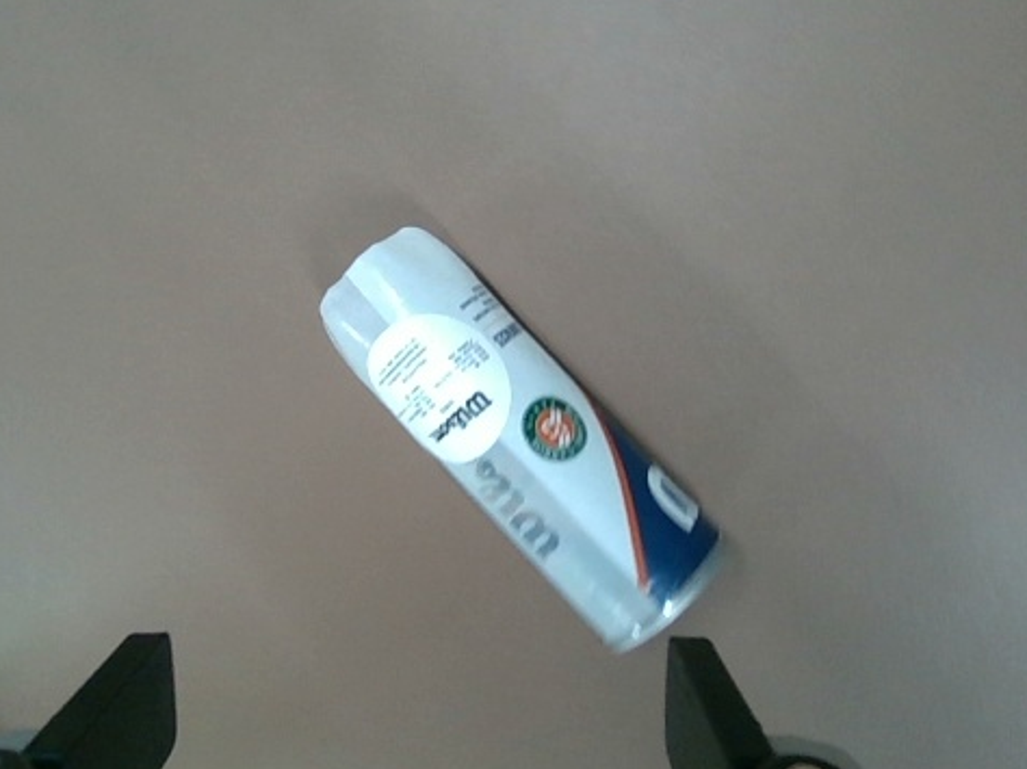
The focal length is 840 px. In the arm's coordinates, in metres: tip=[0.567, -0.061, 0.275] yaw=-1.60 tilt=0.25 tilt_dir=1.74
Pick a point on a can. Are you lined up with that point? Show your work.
Can: at (544, 460)
Where the gripper would land: (569, 442)
Error right in the picture ≈ -0.010 m
Error up in the picture ≈ -0.007 m
Picture right, in the arm's axes = (cos(yaw), sin(yaw)) = (cos(-1.60), sin(-1.60)) = (-0.029, -1.000)
Picture up, in the arm's axes = (-sin(yaw), cos(yaw)) = (1.000, -0.029)
Move = error right × picture right + error up × picture up = -0.010 × (-0.029, -1.000) + (-0.007) × (1.000, -0.029) = (-0.007, 0.010) m
Goal = tip + move = (0.567, -0.061) + (-0.007, 0.010) = (0.560, -0.051) m
Length of the move = √((-0.007)² + 0.010²) = 0.012 m
Lined up (within 0.02 m)? 0.012 < 0.02, so yes
